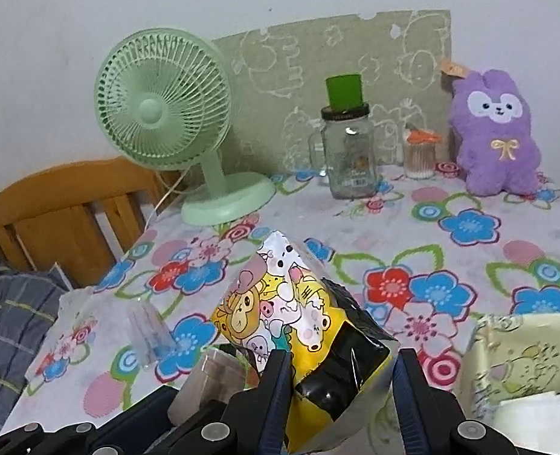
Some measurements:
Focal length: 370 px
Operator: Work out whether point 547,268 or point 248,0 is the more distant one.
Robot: point 248,0
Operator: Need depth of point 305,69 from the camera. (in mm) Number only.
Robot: 616
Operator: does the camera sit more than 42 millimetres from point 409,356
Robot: Yep.
